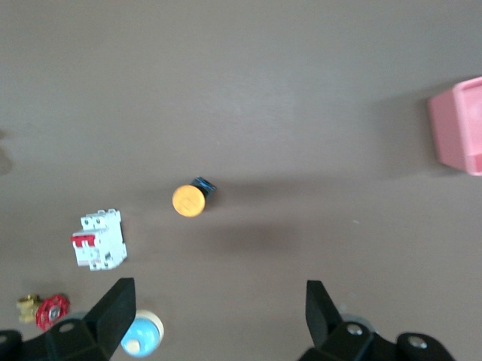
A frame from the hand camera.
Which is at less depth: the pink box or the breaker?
The pink box

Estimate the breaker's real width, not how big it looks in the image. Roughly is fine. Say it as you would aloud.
Seventy-one millimetres

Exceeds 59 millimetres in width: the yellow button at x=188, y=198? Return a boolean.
False

